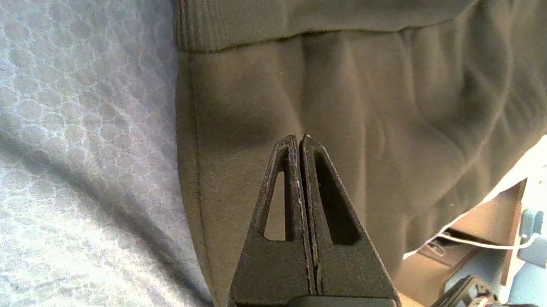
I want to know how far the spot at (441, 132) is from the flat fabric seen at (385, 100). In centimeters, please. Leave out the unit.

5.5

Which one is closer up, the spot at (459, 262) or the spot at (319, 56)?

spot at (319, 56)

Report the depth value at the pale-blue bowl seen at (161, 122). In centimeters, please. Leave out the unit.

Pale-blue bowl not visible.

